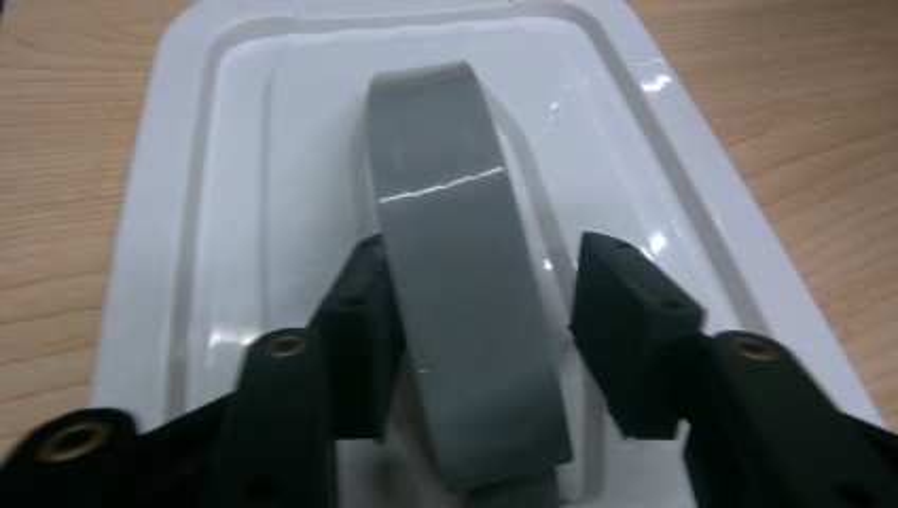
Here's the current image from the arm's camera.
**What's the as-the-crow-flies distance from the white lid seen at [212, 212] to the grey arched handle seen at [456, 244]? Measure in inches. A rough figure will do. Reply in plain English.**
The distance of the white lid seen at [212, 212] from the grey arched handle seen at [456, 244] is about 3 in.

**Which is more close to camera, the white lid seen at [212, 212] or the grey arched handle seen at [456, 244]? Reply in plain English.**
Looking at the white lid seen at [212, 212] and the grey arched handle seen at [456, 244], the camera sits closer to the grey arched handle.

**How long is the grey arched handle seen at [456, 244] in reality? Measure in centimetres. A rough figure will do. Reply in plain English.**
End to end, the grey arched handle seen at [456, 244] spans about 8 cm.

